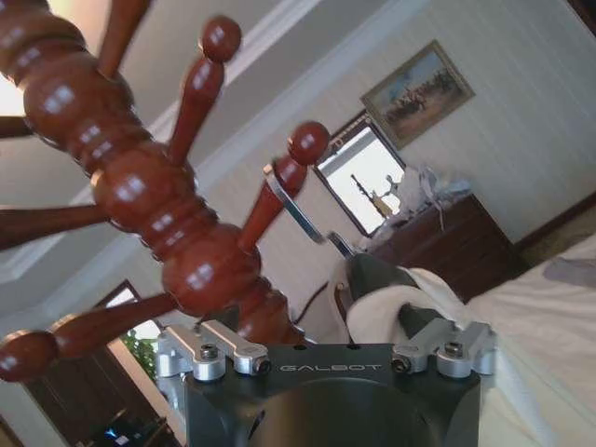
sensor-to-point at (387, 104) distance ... 3.33 metres
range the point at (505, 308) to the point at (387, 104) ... 2.40 metres
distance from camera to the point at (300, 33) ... 2.67 metres
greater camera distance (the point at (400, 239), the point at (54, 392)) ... The point at (54, 392)
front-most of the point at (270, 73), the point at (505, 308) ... The point at (505, 308)
